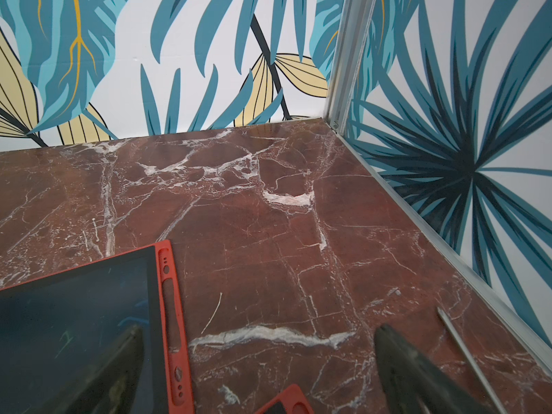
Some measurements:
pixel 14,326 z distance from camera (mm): 169
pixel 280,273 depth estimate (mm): 223
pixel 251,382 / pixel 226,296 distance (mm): 62
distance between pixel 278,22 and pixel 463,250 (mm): 405
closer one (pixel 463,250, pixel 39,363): pixel 39,363
